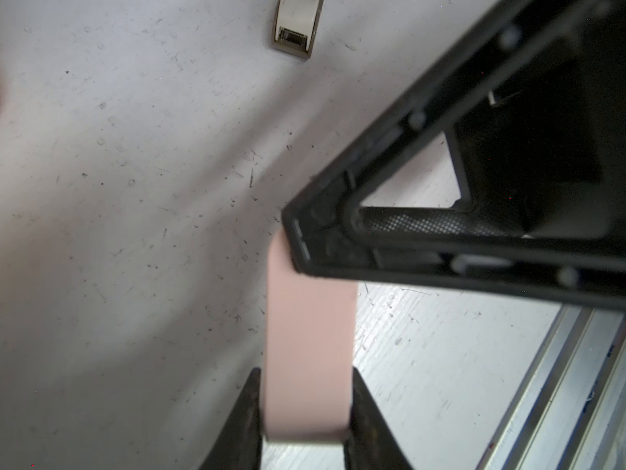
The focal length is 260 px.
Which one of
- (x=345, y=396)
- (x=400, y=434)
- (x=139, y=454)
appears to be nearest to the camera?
(x=345, y=396)

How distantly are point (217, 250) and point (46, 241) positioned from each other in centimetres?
8.7

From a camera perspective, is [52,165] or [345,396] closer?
[345,396]

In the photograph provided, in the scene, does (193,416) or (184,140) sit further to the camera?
(184,140)

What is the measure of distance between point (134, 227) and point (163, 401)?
86mm

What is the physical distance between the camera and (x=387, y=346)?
162 mm

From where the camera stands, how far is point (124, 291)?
0.136 metres

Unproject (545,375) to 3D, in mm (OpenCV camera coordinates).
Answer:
(152, 86, 181)

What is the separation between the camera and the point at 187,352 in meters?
0.138

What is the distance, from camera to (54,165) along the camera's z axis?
139 mm

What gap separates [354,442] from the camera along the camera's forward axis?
0.075 meters

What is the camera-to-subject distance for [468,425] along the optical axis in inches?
6.47

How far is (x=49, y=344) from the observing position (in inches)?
4.95

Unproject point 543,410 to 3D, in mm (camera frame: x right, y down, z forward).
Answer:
(146, 105, 177)

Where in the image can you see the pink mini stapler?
(308, 338)

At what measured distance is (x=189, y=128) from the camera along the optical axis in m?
0.158

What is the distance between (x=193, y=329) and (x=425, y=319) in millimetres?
137
